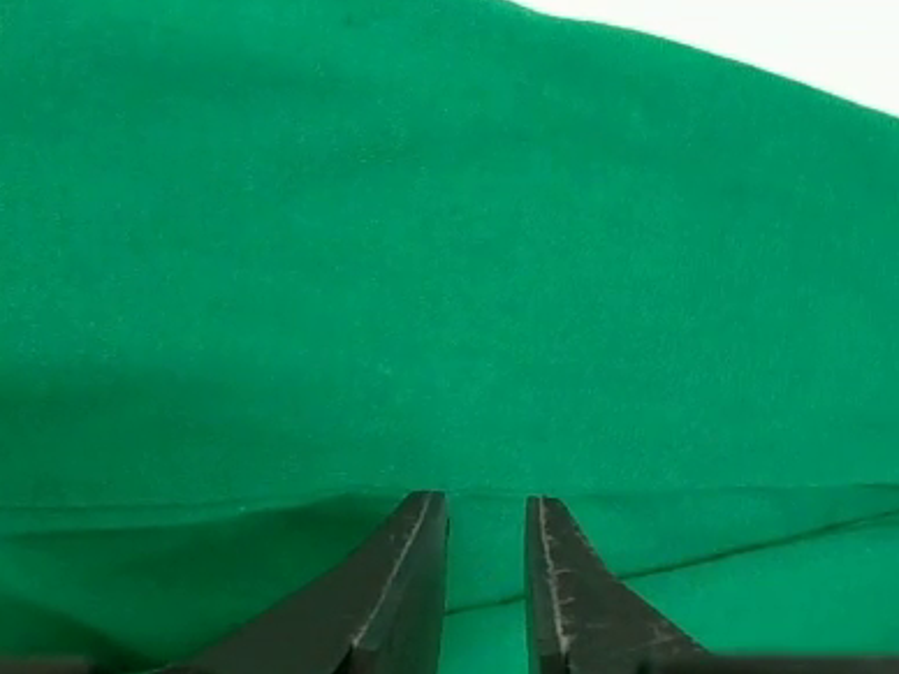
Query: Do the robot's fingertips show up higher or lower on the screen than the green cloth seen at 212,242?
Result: Lower.
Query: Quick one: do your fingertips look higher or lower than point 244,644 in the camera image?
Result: Higher.
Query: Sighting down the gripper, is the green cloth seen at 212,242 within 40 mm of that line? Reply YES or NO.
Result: NO.
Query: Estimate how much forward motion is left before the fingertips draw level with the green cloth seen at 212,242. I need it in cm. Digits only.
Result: 3.9
